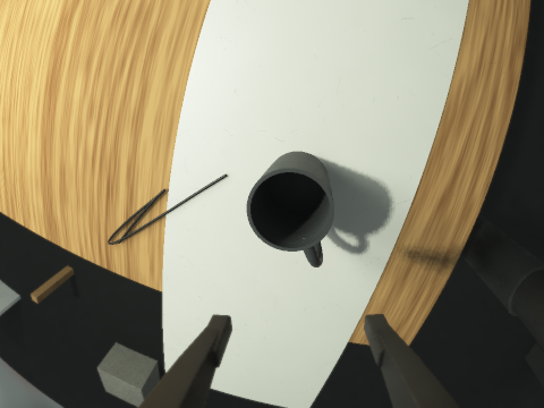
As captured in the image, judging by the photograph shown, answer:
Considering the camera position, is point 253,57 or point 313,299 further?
point 313,299

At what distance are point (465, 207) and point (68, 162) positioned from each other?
531 mm

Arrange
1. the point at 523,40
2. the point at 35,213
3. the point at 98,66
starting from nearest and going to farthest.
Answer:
the point at 523,40
the point at 98,66
the point at 35,213

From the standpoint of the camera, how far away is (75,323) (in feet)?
6.15

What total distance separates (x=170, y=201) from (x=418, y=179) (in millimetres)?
286

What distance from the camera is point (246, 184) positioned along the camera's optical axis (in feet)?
1.02

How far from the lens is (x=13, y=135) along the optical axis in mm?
348

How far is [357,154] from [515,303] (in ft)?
1.02

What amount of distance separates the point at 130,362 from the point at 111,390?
13.20 inches

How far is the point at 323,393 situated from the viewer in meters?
1.67

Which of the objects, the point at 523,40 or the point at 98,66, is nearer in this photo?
the point at 523,40

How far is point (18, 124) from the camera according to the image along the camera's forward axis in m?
0.34

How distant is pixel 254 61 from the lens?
0.27m

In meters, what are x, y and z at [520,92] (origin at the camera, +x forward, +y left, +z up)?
(0.923, -1.180, 0.548)

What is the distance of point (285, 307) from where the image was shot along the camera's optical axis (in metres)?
0.35

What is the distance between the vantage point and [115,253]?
37.5 centimetres

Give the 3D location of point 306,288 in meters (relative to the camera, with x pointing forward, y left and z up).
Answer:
(0.340, -0.042, -0.104)
